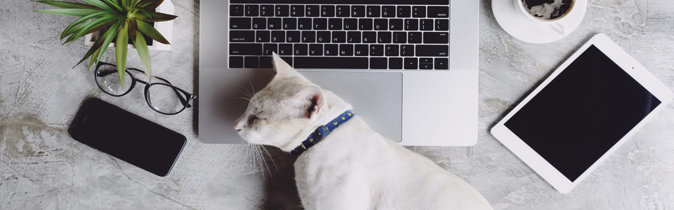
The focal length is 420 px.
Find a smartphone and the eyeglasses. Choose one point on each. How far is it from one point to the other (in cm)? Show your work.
Smartphone: pixel (127, 136), depth ≈ 54.4 cm
Eyeglasses: pixel (153, 91), depth ≈ 55.0 cm
Offset in the image plane ≈ 6.6 cm
Depth offset = 55.0 − 54.4 = 0.6 cm
Straight-line distance = √(offset in the image plane² + depth offset²) = √(6.6² + 0.6²) = 6.6 cm
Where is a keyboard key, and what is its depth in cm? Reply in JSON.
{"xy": [331, 62], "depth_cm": 51.8}
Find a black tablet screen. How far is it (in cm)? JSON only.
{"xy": [582, 112], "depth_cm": 53.3}
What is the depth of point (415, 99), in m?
0.524
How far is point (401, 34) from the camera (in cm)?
51.8
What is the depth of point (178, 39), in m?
0.547
